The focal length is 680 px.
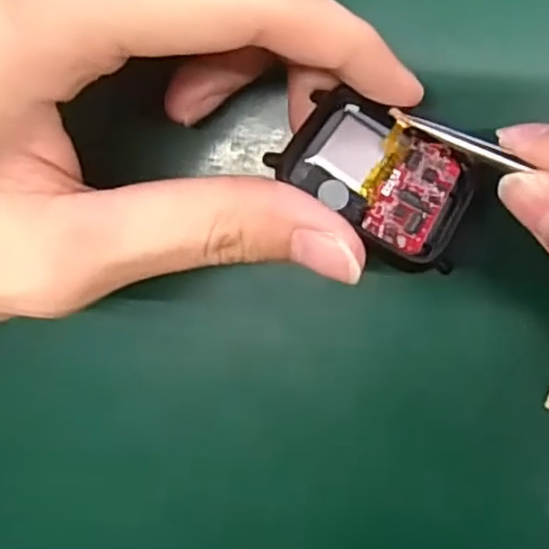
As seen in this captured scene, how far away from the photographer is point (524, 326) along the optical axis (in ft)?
0.59

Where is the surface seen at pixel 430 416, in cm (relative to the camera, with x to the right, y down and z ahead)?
(4.2, 3.8, 18.6)

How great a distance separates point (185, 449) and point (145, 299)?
45mm

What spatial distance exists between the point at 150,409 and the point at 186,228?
0.08 meters

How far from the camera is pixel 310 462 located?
196mm

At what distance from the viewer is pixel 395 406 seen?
18.9 centimetres

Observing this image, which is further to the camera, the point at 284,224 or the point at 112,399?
the point at 112,399

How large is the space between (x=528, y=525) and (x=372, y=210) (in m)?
0.10

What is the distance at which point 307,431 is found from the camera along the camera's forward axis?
0.20 meters

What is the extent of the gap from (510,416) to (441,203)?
0.06 m

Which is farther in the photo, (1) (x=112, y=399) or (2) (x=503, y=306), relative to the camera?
(1) (x=112, y=399)

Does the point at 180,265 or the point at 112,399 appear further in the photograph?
the point at 112,399

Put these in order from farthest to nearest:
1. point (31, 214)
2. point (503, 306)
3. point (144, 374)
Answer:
1. point (144, 374)
2. point (503, 306)
3. point (31, 214)

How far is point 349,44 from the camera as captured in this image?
14.3cm

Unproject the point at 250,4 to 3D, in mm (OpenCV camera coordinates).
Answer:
(-5, -53, 129)

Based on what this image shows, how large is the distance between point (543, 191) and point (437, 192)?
2.6cm

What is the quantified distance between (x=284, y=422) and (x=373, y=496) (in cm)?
3.1

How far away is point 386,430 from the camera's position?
0.621 ft

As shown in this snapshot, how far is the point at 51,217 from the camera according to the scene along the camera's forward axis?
0.470ft

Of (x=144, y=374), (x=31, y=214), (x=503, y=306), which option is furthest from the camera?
(x=144, y=374)

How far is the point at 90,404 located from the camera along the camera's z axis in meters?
0.20

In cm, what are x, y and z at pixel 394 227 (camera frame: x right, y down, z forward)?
(2.8, -1.1, 15.5)

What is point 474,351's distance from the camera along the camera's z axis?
0.18 m
